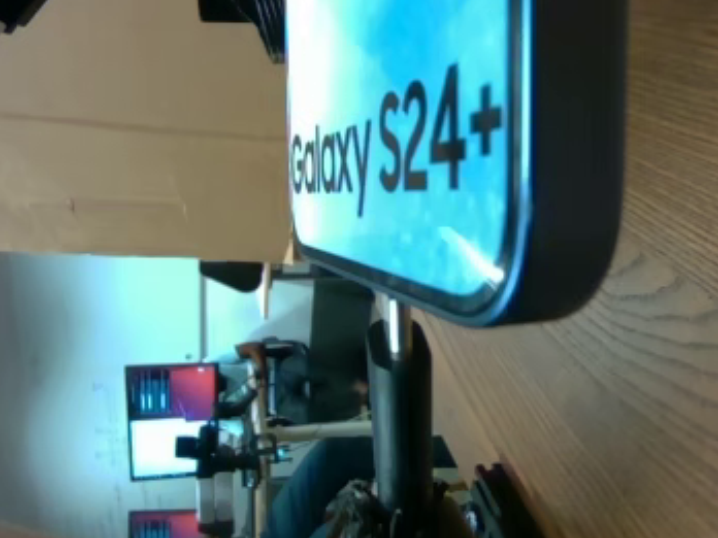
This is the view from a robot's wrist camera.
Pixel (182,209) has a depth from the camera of 76.1 cm.
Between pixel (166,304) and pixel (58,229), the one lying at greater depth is pixel (166,304).
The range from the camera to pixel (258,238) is 78.7 cm.
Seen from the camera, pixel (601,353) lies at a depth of 35.2 cm.
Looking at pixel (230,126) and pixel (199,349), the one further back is pixel (199,349).
